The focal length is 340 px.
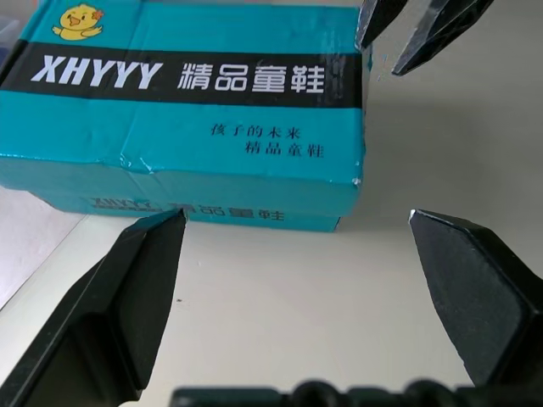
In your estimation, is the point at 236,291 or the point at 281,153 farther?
the point at 236,291

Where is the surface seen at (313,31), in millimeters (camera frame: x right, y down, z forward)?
(25, -104, 198)

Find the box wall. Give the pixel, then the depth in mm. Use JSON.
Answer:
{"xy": [196, 128], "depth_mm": 173}

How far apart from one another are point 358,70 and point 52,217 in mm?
246

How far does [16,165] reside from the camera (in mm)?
177

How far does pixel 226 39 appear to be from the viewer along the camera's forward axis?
0.198 metres

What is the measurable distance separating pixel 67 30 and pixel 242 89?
0.123 m

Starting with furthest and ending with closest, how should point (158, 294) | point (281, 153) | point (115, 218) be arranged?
1. point (115, 218)
2. point (281, 153)
3. point (158, 294)

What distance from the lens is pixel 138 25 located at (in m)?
0.206

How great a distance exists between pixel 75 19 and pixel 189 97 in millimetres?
104

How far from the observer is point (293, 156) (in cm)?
16.4

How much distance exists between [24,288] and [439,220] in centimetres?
26.7

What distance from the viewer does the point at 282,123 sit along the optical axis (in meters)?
0.172

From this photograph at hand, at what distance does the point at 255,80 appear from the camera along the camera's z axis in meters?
0.184

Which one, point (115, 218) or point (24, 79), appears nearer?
point (24, 79)

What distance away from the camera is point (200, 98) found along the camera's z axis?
0.592ft

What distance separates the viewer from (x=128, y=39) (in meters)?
0.201

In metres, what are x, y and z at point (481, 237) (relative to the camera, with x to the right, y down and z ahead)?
(0.047, 0.007, 0.075)
